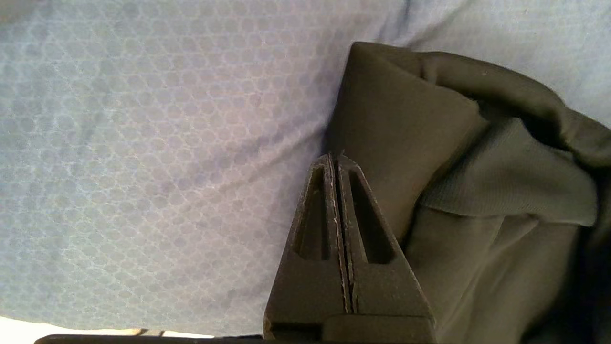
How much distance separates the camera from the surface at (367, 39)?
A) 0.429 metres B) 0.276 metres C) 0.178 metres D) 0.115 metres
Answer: C
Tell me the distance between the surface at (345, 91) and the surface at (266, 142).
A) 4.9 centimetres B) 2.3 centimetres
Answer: A
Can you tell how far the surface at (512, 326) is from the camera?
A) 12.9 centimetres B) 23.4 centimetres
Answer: B
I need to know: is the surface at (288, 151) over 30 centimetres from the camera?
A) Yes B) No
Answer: B
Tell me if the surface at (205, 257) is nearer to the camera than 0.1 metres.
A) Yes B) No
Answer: B
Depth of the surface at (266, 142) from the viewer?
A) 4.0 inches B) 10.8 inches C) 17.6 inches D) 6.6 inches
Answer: D
